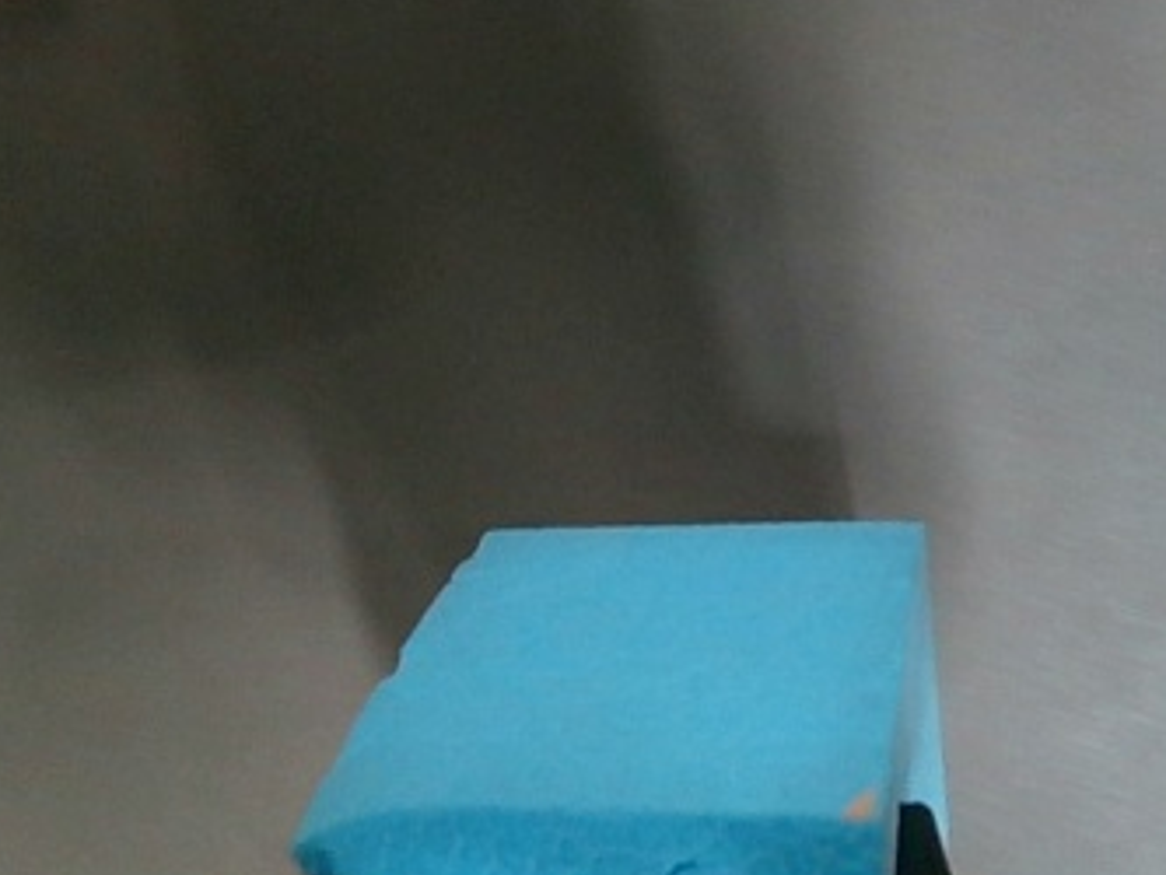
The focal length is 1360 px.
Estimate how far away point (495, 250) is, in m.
0.21
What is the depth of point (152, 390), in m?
0.22
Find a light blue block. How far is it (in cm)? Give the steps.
Pixel: (625, 778)
Edge pixels: (306, 866), (887, 866)
Apparent size = 887 − 306 = 581 px
Physical size ≈ 5.3 cm
Distance = focal length × physical size ÷ apparent size = 1360 × 5.3 ÷ 581 = 12.4 cm
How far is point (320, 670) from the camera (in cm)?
21.9
